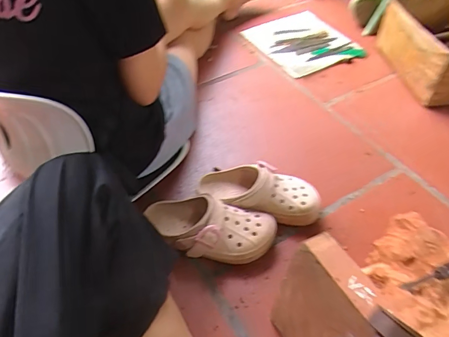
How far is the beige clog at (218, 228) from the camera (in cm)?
69.4
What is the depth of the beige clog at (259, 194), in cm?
75.2
